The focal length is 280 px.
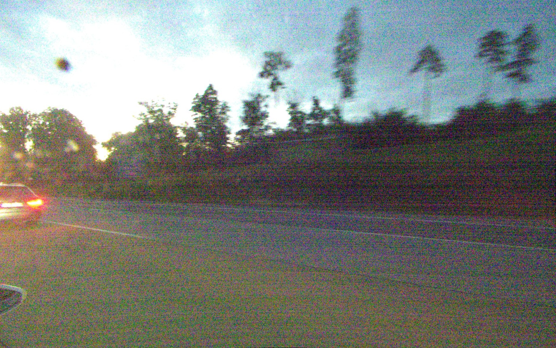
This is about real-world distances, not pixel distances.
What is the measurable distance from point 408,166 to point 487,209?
587cm

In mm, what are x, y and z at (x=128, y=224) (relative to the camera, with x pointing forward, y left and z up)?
(9730, 5136, -1500)

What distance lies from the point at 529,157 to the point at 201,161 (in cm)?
5918

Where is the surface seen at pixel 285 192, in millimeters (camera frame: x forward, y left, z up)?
(21164, -537, -960)

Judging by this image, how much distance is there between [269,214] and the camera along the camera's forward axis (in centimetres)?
1315

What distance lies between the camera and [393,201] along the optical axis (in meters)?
16.9

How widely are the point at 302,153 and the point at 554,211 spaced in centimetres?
1598

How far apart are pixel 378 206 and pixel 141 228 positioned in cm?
1293

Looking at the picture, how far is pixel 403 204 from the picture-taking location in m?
16.3

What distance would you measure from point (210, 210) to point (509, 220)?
43.5ft

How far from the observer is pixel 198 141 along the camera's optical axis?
73.1 metres

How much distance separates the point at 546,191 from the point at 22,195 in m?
21.9

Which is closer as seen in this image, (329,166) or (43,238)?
(43,238)

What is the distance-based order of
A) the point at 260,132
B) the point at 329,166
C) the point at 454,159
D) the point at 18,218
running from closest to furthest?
1. the point at 18,218
2. the point at 454,159
3. the point at 329,166
4. the point at 260,132

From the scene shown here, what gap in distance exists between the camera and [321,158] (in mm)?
23510

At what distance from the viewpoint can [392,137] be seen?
5146 cm

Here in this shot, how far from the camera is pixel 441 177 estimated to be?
56.7 feet

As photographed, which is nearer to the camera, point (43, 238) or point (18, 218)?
point (43, 238)

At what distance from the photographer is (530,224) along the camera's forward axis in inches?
395

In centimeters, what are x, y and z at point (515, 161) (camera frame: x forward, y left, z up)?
(1629, -1360, 99)

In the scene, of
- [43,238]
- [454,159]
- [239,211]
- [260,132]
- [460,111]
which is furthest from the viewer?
[260,132]

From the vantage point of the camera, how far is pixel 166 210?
1502cm

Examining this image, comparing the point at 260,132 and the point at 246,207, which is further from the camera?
the point at 260,132
